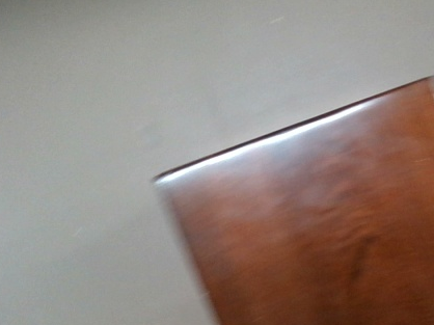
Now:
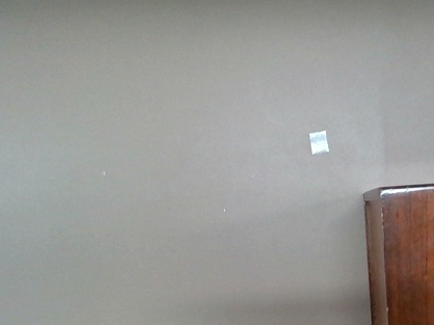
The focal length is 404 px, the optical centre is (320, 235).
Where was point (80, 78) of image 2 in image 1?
out of view
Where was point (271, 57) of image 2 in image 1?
[71, 60]
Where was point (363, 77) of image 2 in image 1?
[173, 54]
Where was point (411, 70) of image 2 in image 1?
[219, 33]
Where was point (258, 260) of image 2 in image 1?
[129, 269]
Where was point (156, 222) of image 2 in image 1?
[15, 262]
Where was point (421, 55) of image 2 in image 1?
[224, 15]
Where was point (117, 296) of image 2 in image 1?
out of view
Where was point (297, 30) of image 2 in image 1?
[87, 24]
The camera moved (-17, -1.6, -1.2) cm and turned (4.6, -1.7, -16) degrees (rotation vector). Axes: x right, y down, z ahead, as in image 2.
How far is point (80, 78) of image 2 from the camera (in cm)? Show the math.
Match in image 1: out of view, so can't triangulate
Depth by eye ≈ 56.1 cm
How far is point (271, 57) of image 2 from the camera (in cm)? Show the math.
Match in image 1: (71, 60)
Lens distortion: small
Without the rotation = (71, 60) rotated by (-4.6, 1.7, 16) degrees = (146, 43)
Disparity in x = 146 − 271 = -125 px
Pixels from centre = 146 − 320 = -174 px
Depth = (focal length × move right − pixels from centre × move ahead) ÷ disparity = (404 × (-17) − (-174) × (-1.2)) ÷ (-125) = (-6868 − 208.8) ÷ (-125) = -7076.8 ÷ (-125) = 56.6 cm
